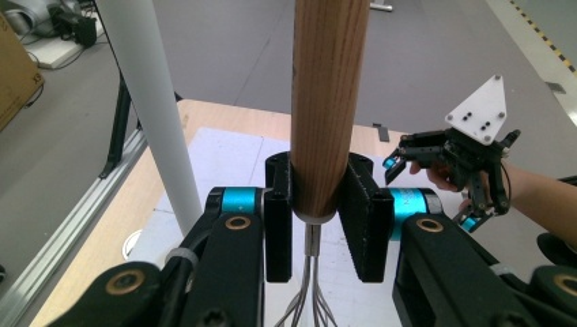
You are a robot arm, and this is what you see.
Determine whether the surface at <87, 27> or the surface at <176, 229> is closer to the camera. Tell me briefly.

The surface at <176, 229>, by the look of it.

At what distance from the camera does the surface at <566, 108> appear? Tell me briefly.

About 1.90 meters from the camera.

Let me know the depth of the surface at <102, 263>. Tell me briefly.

Estimated at 0.40 meters.

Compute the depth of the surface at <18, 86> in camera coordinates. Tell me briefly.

I'd estimate 1.47 meters.

